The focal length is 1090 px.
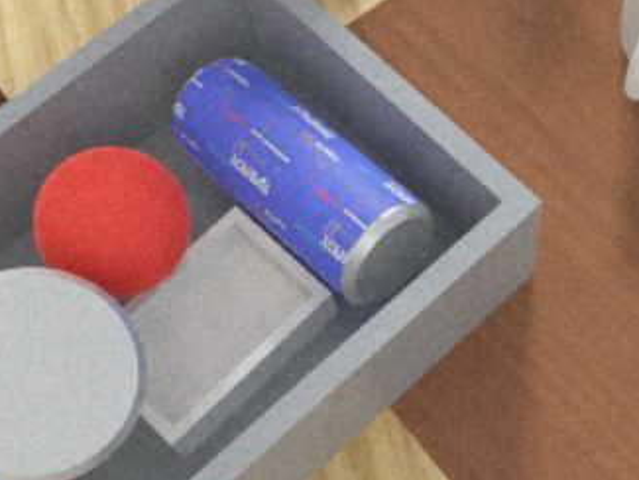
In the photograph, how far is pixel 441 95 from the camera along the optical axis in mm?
559

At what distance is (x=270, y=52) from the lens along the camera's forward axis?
0.572 m

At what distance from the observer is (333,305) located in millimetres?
503

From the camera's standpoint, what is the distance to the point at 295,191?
0.471 m

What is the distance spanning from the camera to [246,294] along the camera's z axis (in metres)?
0.520

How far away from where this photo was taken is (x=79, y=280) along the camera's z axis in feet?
1.445

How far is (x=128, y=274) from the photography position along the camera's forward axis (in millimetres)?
470
